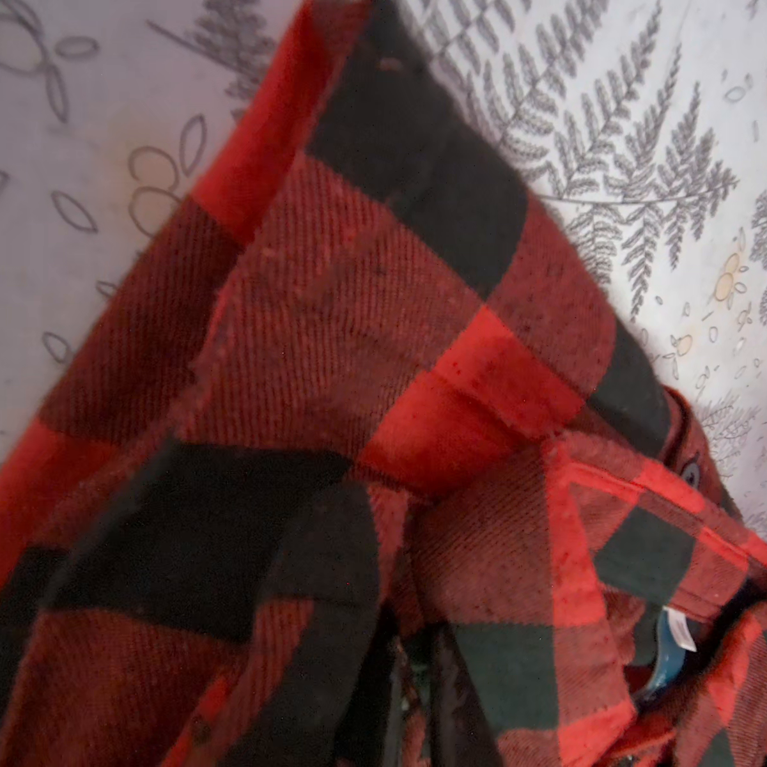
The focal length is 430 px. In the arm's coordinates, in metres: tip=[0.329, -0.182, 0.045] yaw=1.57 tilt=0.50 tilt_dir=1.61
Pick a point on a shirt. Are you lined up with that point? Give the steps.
Shirt: pixel (354, 332)
Going straight down, the gripper lands at: (417, 647)
Error right in the image ≈ -0.004 m
Error up in the image ≈ 0.063 m
Image right, in the arm's axes = (cos(yaw), sin(yaw)) = (cos(1.57), sin(1.57)) = (0.001, 1.000)
Image up, in the arm's axes = (-sin(yaw), cos(yaw)) = (-1.000, 0.001)
Move = error right · image right + error up · image up = -0.004 · (0.001, 1.000) + 0.063 · (-1.000, 0.001) = (-0.063, -0.004) m
New position = tip + move = (0.329, -0.182) + (-0.063, -0.004) = (0.266, -0.186) m
Distance to move = √((-0.063)² + (-0.004)²) = 0.063 m
Lined up (within 0.02 m)? 0.063 ≥ 0.02, so no
